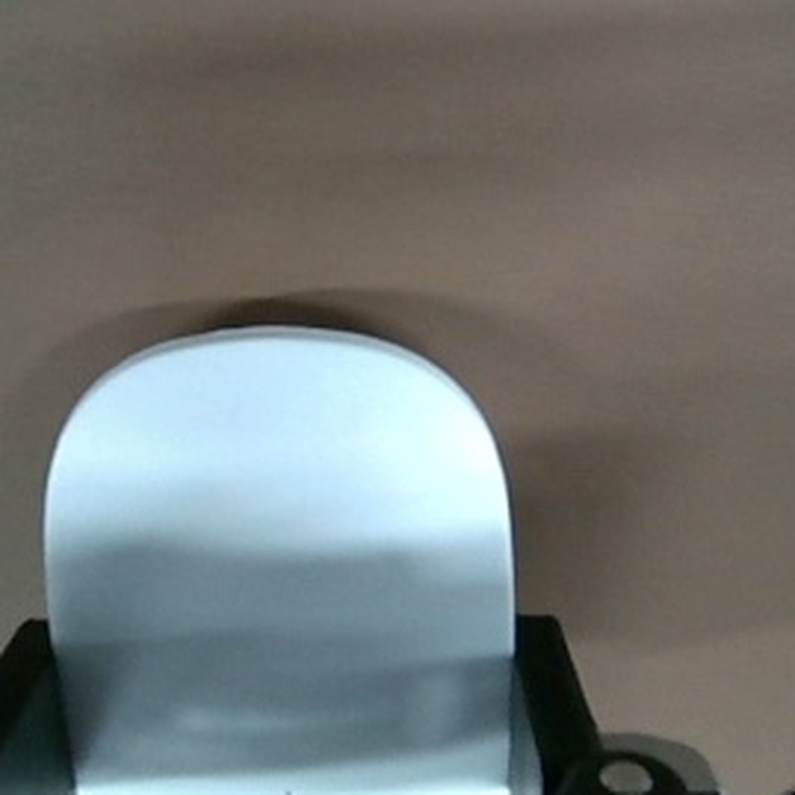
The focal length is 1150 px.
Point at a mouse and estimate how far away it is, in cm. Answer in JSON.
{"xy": [279, 527], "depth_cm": 14.3}
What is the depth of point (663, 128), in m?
0.136
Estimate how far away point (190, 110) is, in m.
0.135
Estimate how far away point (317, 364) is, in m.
0.138
